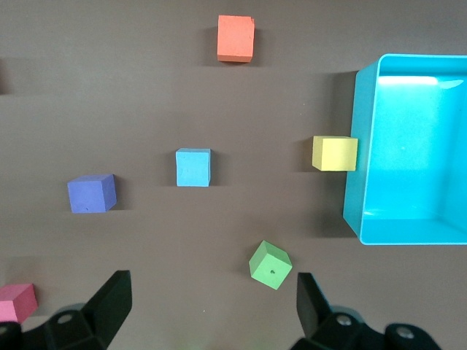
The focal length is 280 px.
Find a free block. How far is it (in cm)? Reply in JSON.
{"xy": [91, 192], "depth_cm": 51.2}
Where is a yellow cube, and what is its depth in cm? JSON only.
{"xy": [334, 152], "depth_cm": 50.8}
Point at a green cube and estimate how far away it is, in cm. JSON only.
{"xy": [270, 262], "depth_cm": 54.9}
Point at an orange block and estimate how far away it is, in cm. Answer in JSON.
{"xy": [236, 32], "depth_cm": 46.1}
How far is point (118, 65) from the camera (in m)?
0.522
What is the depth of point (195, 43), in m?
0.518
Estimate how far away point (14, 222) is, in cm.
58.1
